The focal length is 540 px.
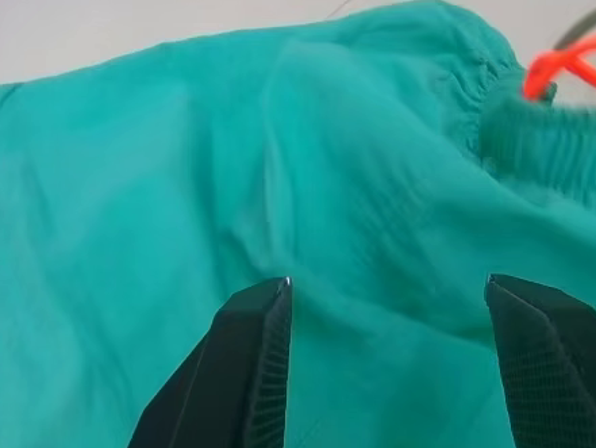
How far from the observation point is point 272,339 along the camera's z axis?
0.258 feet

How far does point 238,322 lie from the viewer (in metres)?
0.077

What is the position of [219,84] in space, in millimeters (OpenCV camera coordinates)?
(-31, -55, 216)

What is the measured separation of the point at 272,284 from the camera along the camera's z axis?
9.2cm

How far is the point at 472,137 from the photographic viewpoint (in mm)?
164

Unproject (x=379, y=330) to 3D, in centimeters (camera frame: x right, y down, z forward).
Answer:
(2.1, 2.7, 13.4)

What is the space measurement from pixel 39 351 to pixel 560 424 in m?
0.138

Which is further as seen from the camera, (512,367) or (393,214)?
(393,214)

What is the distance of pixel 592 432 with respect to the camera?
59 mm

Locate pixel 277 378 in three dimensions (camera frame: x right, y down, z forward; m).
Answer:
(-0.003, 0.023, 0.080)

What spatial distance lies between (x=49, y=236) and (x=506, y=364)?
15.2 cm

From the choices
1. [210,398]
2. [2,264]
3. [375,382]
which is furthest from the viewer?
[2,264]

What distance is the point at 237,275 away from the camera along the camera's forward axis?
6.12 inches

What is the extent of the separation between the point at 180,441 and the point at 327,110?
12.4 centimetres

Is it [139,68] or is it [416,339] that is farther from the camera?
[139,68]

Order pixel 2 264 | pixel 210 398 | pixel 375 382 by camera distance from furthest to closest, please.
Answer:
1. pixel 2 264
2. pixel 375 382
3. pixel 210 398

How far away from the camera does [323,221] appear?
154 mm

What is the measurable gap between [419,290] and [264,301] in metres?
0.063

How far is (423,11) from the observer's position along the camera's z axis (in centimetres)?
22.1

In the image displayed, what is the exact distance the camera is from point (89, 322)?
15.8 centimetres

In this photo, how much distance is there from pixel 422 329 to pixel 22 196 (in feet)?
0.493

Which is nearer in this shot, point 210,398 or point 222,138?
point 210,398

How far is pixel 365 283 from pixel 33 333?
96mm
